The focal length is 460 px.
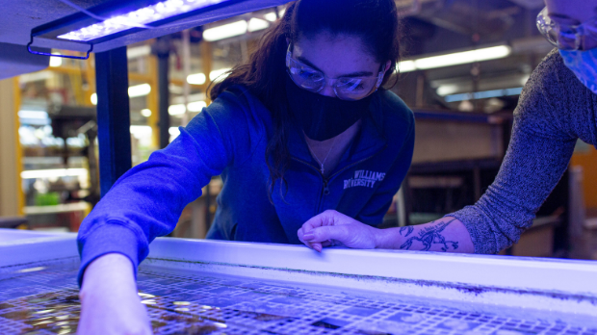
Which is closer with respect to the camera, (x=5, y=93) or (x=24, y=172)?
(x=5, y=93)

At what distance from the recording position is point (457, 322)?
0.63 m

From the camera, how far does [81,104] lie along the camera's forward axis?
17.0 feet

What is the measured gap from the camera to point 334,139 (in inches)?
48.8

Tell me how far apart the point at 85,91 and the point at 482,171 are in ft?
15.8

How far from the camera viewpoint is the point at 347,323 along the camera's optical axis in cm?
64

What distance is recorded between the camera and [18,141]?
390 cm

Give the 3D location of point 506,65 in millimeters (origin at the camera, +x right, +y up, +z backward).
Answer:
(4566, 2234, -9995)

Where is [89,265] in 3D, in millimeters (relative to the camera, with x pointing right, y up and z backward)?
(-281, -131, -615)

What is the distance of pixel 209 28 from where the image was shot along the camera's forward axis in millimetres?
4317

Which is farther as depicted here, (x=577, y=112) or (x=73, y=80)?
(x=73, y=80)

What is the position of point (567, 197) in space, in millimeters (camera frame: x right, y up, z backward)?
(1916, -216, -3225)

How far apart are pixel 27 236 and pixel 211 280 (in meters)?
0.78

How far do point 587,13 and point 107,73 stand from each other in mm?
1116

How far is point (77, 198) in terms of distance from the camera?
12.9 feet

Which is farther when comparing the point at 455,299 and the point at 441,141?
the point at 441,141

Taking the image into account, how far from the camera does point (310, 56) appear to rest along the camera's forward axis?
100cm

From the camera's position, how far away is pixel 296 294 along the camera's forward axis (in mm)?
812

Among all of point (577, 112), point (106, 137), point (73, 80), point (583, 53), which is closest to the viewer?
point (583, 53)

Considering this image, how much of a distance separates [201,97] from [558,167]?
833 cm

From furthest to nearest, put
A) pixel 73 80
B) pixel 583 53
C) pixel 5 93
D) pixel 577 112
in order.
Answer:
pixel 73 80, pixel 5 93, pixel 577 112, pixel 583 53

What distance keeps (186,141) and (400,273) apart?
509 millimetres

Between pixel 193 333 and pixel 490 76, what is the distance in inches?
449
